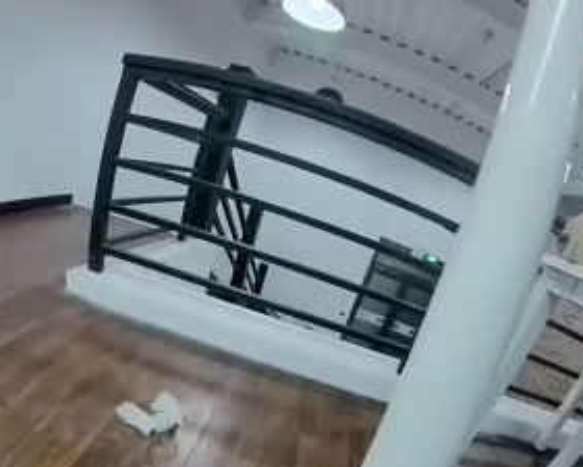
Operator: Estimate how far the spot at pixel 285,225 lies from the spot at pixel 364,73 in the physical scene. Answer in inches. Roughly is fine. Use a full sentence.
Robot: A straight line from the spot at pixel 364,73 to the spot at pixel 285,225 would be 126 inches long.
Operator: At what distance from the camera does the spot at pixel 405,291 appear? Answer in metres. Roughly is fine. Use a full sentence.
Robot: The camera sees the spot at pixel 405,291 at a depth of 6.54 metres.
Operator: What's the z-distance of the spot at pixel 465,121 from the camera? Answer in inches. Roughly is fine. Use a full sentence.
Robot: The spot at pixel 465,121 sits 223 inches from the camera.
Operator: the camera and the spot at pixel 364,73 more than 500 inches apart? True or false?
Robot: false
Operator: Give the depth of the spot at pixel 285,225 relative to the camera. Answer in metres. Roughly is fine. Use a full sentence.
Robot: The spot at pixel 285,225 sits 6.33 metres from the camera.
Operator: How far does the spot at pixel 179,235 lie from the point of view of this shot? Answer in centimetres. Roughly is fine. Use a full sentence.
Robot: From the lens, the spot at pixel 179,235 is about 217 centimetres away.
